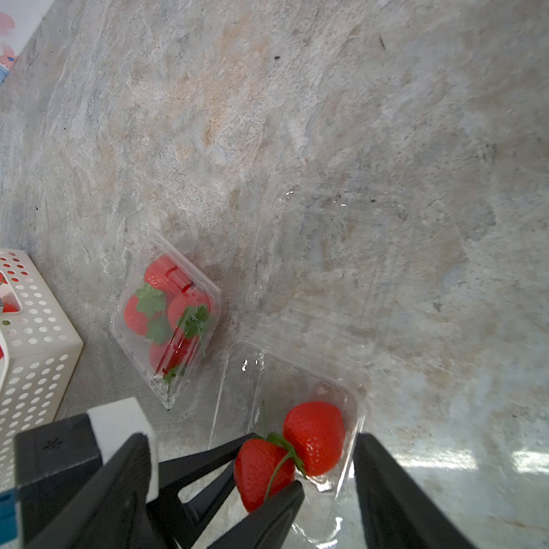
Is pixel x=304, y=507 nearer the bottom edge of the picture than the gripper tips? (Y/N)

Y.

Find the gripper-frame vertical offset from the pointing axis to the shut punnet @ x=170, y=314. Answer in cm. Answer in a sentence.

The gripper's vertical error to the shut punnet @ x=170, y=314, expressed in its own frame, is 4.8 cm down.

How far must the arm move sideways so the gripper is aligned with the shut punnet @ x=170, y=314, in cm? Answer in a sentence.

The left/right gap between the gripper fingers and the shut punnet @ x=170, y=314 measures 7.0 cm left.

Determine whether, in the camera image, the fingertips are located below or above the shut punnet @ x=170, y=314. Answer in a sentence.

In the camera image, the fingertips are below the shut punnet @ x=170, y=314.

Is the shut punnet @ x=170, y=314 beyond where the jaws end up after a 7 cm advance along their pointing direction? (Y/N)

Y.

